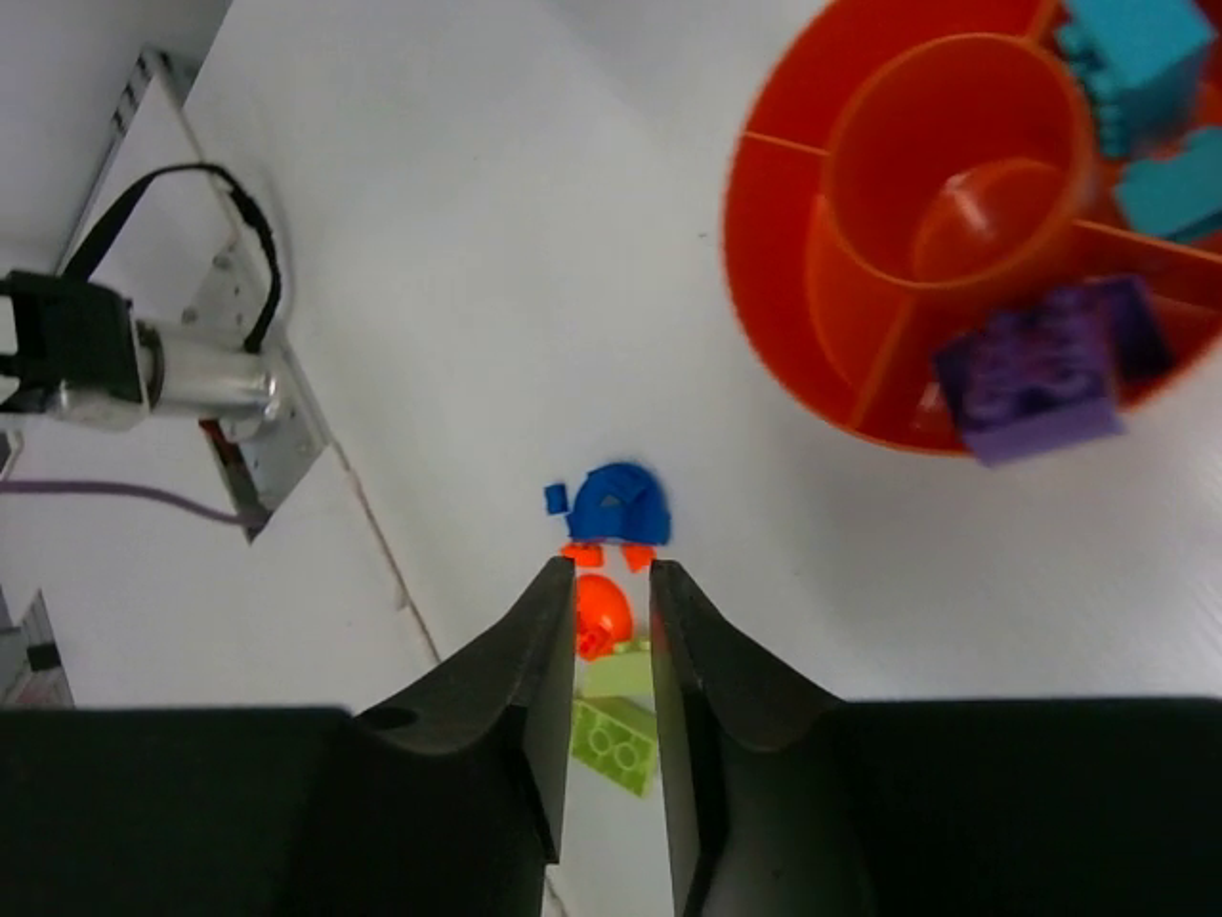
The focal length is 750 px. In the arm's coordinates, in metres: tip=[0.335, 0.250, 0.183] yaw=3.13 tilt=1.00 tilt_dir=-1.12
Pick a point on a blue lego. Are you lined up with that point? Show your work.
Blue lego: pixel (621, 501)
Going straight down, the gripper lands at: (885, 518)
Gap right in the picture ≈ -0.123 m
Gap up in the picture ≈ 0.006 m
Picture right, in the arm's axes = (cos(yaw), sin(yaw)) = (cos(3.13), sin(3.13)) = (-1.000, 0.012)
Picture up, in the arm's axes = (-sin(yaw), cos(yaw)) = (-0.012, -1.000)
Move = gap right × picture right + gap up × picture up = -0.123 × (-1.000, 0.012) + 0.006 × (-0.012, -1.000) = (0.123, -0.007) m
Goal = tip + move = (0.335, 0.250) + (0.123, -0.007) = (0.458, 0.243) m
Distance to move = √(0.123² + (-0.007)²) = 0.123 m
Lined up (within 0.02 m)? 0.123 ≥ 0.02, so no
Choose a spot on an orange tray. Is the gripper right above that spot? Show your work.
Orange tray: pixel (795, 161)
Going straight down, the gripper lands at: (885, 518)
Gap right in the picture ≈ -0.009 m
Gap up in the picture ≈ 0.126 m
Picture right, in the arm's axes = (cos(yaw), sin(yaw)) = (cos(3.13), sin(3.13)) = (-1.000, 0.012)
Picture up, in the arm's axes = (-sin(yaw), cos(yaw)) = (-0.012, -1.000)
Move = gap right × picture right + gap up × picture up = -0.009 × (-1.000, 0.012) + 0.126 × (-0.012, -1.000) = (0.007, -0.126) m
Goal = tip + move = (0.335, 0.250) + (0.007, -0.126) = (0.342, 0.124) m
Distance to move = √(0.007² + (-0.126)²) = 0.126 m
Lined up (within 0.02 m)? 0.126 ≥ 0.02, so no
